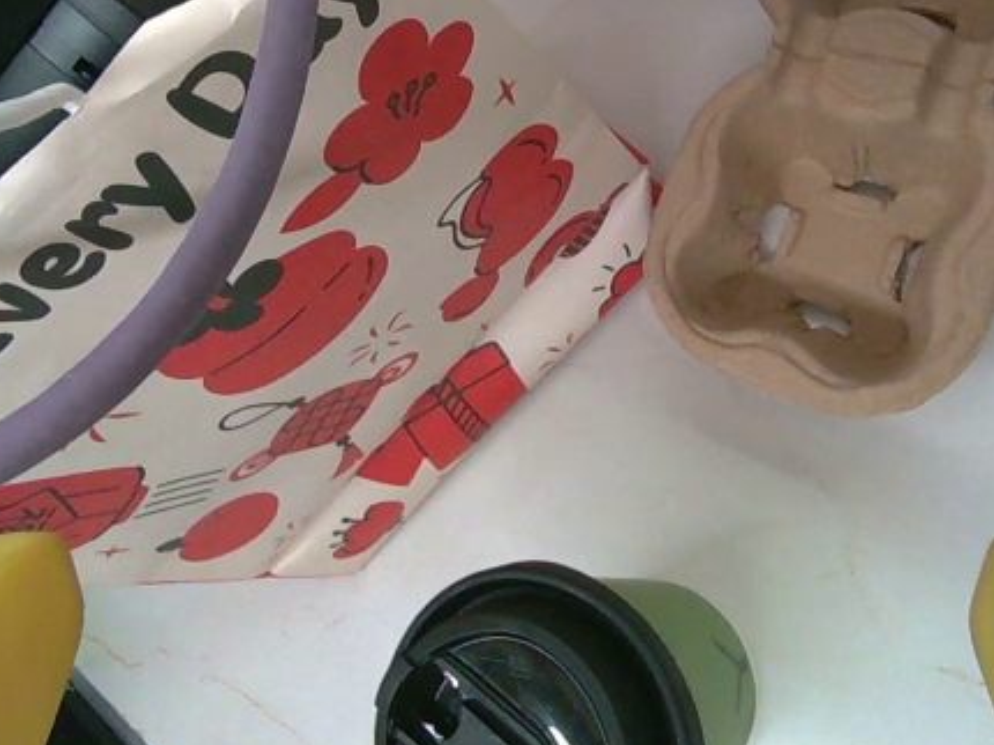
Input: Camera stays still; the brown cup carrier moves. Right or left to be horizontally centred? Return JSON.
Output: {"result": "left"}
Input: In the photo, is the black lid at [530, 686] further right or further left than the brown cup carrier? Return JSON.
Output: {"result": "left"}
Input: With a forward move of 5.5 in, do the fingertips end up short of where they'd be level with the brown cup carrier? Return JSON.
Output: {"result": true}
Input: compared to the black lid, is the brown cup carrier closer to or farther from the camera? Return JSON.
Output: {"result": "farther"}
Input: On the screen, to get to the black lid, which vertical direction does the brown cup carrier need to take? Return JSON.
Output: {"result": "down"}
